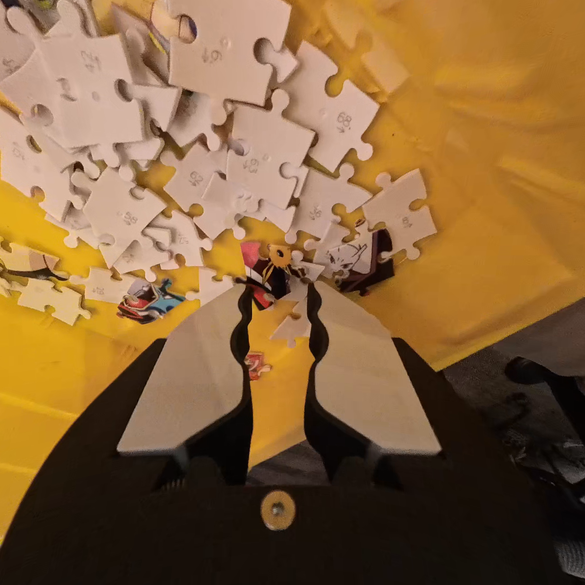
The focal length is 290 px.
measured depth of the yellow bin at (457, 152) (millimeters):
92
pixel (336, 225) z-depth (millimeters):
122
greater camera distance (pixel (419, 312), pixel (318, 471)):
pixel (318, 471)
